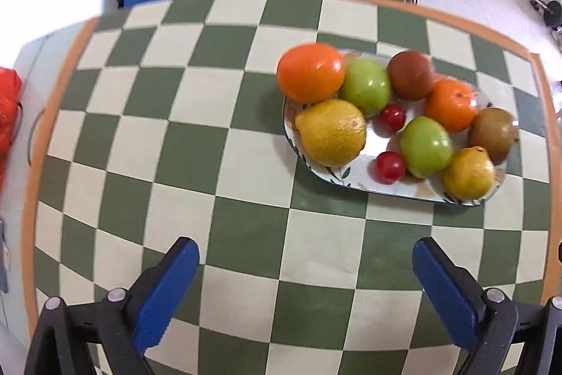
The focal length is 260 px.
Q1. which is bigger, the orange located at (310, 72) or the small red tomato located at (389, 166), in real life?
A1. orange

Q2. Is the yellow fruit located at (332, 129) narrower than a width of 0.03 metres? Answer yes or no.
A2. No.

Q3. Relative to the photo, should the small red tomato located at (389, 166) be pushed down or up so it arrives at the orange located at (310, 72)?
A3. up

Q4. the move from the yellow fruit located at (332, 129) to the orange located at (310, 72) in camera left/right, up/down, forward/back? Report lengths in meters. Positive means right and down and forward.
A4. -0.018, -0.050, +0.002

